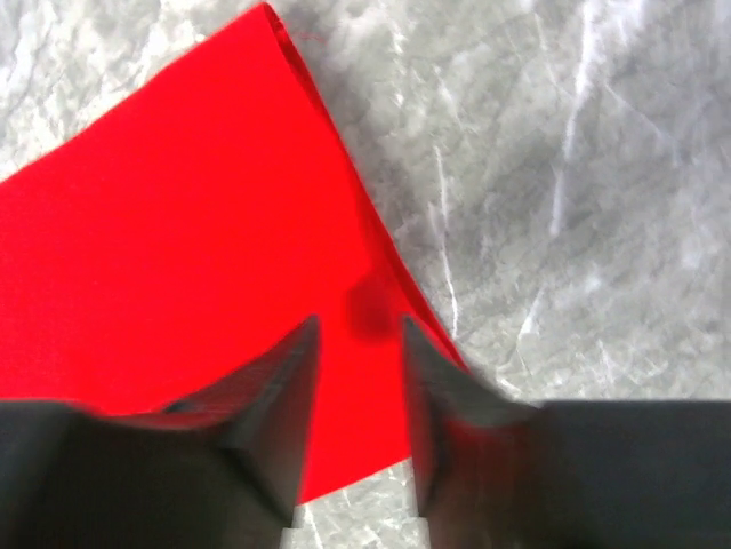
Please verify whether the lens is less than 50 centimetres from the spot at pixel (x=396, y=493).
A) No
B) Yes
B
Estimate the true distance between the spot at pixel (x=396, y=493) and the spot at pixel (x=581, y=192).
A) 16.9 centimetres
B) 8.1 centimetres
A
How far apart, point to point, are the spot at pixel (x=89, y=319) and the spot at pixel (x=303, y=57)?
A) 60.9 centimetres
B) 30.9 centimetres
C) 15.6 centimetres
C
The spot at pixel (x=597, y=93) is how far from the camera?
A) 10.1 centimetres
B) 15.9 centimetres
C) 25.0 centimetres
B
